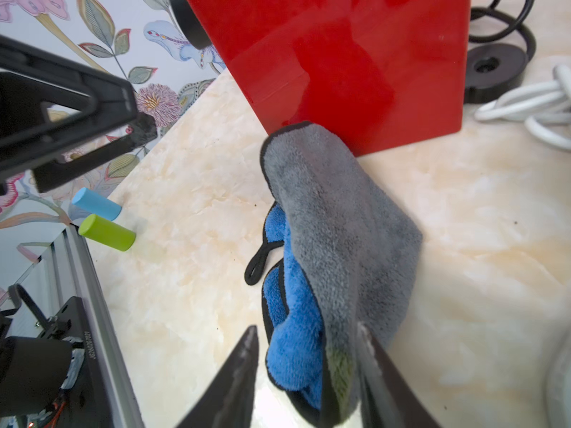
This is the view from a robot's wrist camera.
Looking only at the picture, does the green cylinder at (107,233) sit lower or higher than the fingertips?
higher
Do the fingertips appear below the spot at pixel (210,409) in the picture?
nope
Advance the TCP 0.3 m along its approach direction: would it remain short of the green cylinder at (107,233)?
nope
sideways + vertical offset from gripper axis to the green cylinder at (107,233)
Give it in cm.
left: 27.8 cm, then down: 9.2 cm
